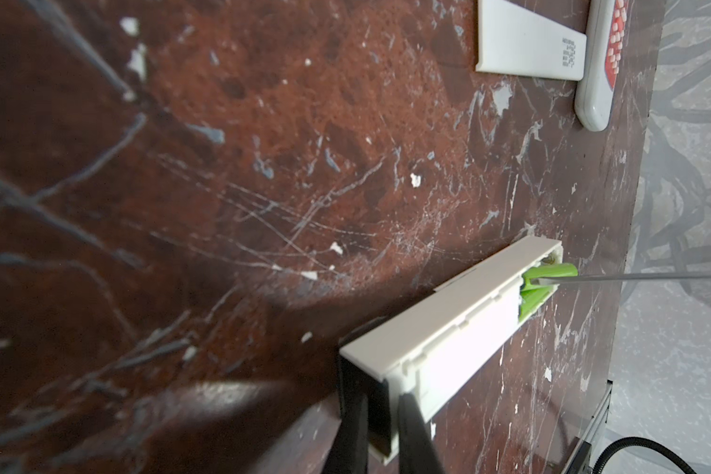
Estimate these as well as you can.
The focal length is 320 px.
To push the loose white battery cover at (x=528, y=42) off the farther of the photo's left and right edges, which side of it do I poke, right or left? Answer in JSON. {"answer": "right"}
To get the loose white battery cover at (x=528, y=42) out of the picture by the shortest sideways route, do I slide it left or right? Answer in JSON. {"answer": "right"}
